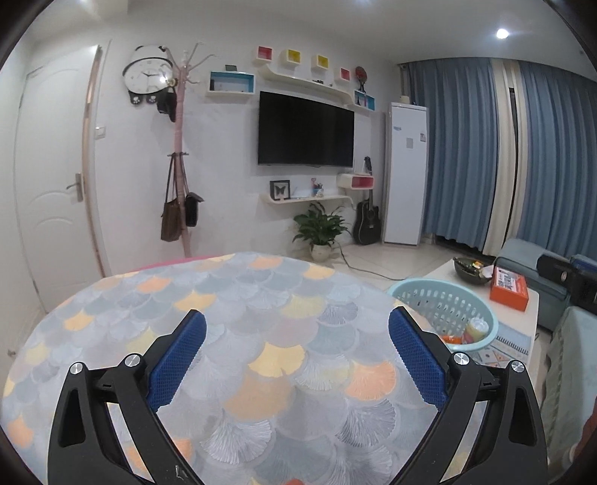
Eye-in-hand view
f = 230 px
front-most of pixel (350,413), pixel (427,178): Pixel (350,413).
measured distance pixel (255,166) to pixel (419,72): 8.6 ft.
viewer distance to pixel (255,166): 5.8 ft.
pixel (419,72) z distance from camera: 7.0 ft.
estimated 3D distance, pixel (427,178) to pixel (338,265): 5.3 ft.
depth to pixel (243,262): 1.3 ft.
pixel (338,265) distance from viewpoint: 6.9 ft.
